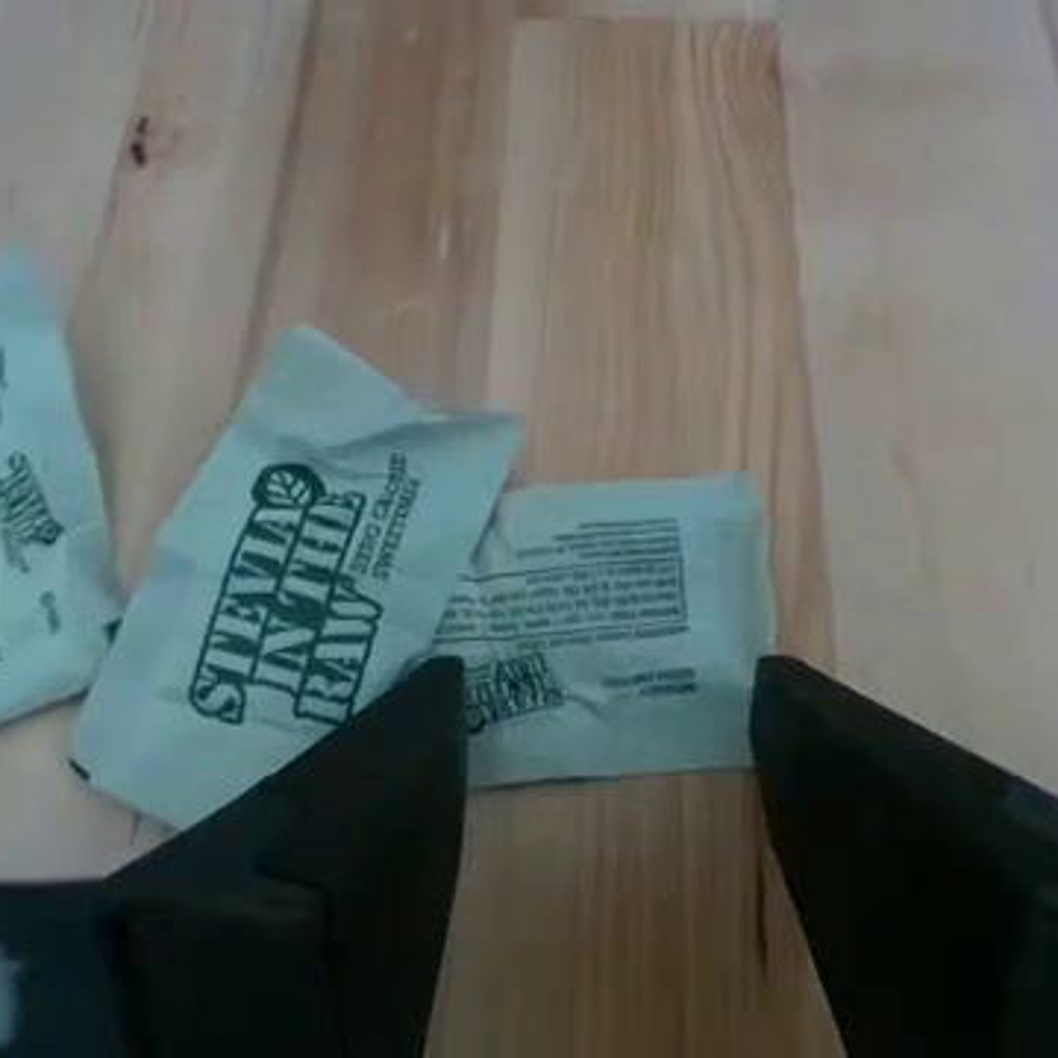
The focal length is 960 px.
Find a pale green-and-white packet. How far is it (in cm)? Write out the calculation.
Position in the image: (606, 627)
Endpoints: (435, 642), (775, 616)
Span in the image = sqrt((775 - 435)**2 + (642 - 616)**2) = 341 px
Physical span ~ 4.1 cm
Depth = focal length * physical span / span in the image = 960 * 4.1 / 341 = 11.5 cm
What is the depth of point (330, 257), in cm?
13.9
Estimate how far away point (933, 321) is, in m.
0.132
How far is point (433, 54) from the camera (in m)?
0.153
